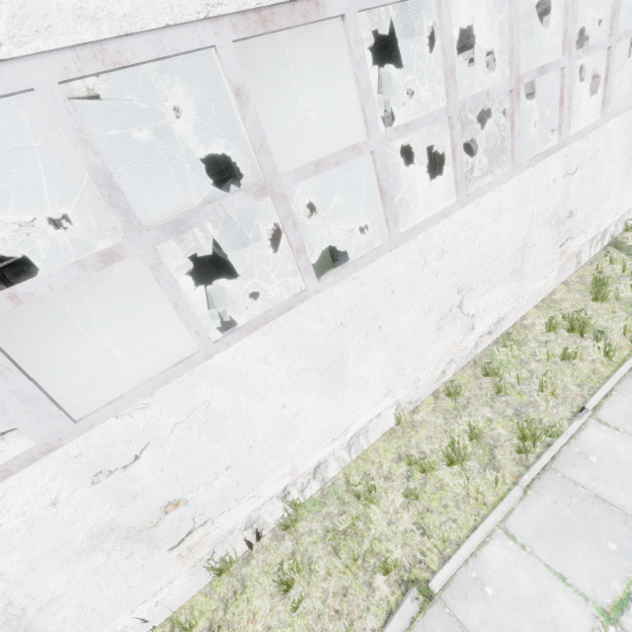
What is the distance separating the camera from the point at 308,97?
20.8 meters

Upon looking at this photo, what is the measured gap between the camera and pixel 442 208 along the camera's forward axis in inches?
173

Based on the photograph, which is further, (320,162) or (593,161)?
(593,161)

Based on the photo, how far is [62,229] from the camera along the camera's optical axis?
53.6 ft

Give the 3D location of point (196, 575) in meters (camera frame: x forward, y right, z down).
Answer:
(3.85, -1.46, 3.16)

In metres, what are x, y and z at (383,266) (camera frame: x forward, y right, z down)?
(3.99, 0.85, -0.63)

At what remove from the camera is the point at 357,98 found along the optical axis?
3.30m

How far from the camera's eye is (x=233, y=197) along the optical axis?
9.43 ft

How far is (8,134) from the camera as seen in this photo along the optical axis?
9.38 meters

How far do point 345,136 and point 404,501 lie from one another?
79.3 ft

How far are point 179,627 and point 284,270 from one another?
28.3 feet

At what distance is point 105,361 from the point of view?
8594 mm

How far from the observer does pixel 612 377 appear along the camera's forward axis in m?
4.39

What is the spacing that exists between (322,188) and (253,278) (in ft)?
12.9

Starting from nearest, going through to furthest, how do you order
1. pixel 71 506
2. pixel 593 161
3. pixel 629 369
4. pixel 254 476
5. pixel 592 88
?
pixel 71 506 < pixel 254 476 < pixel 629 369 < pixel 593 161 < pixel 592 88

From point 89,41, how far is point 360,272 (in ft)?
9.77

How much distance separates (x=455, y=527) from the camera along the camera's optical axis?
364 centimetres

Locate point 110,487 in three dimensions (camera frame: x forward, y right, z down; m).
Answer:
(3.01, -1.96, 1.63)

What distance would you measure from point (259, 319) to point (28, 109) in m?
9.81

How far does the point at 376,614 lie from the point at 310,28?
14.1 m

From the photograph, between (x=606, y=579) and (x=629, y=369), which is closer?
(x=606, y=579)

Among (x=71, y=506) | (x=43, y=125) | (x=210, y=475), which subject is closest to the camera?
(x=71, y=506)
